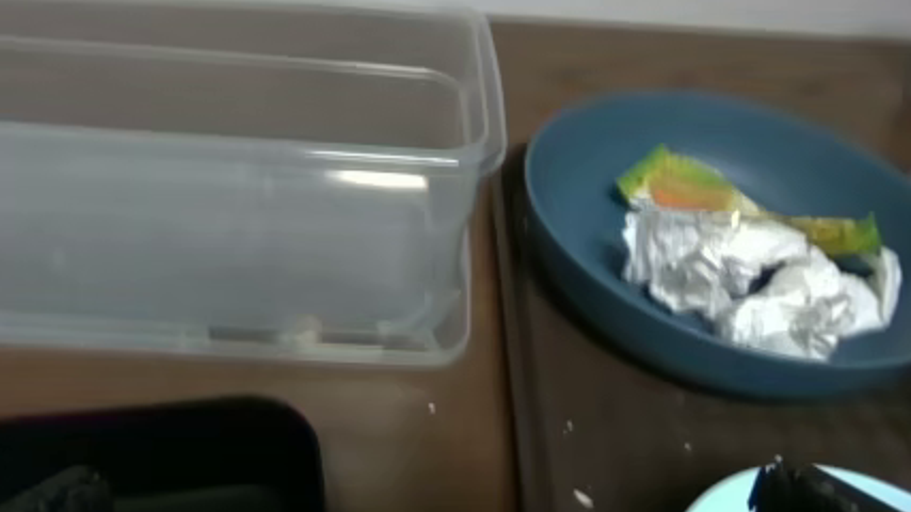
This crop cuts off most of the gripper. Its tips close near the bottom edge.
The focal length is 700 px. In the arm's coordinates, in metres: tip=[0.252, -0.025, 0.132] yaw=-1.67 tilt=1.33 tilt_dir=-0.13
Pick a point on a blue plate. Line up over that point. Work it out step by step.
Blue plate: at (805, 176)
Where the gripper would land: below the image
Error right in the image ≈ 0.218 m
Error up in the image ≈ 0.266 m
Image right, in the arm's axes = (cos(yaw), sin(yaw)) = (cos(-1.67), sin(-1.67)) = (-0.099, -0.995)
Image up, in the arm's axes = (-sin(yaw), cos(yaw)) = (0.995, -0.099)
Move = error right * image right + error up * image up = 0.218 * (-0.099, -0.995) + 0.266 * (0.995, -0.099) = (0.243, -0.243) m
Target = tip + move = (0.252, -0.025) + (0.243, -0.243) = (0.495, -0.268) m
Length of the move = sqrt(0.243^2 + (-0.243)^2) = 0.344 m
Lined up already (within 0.02 m)? 0.344 >= 0.02, so no
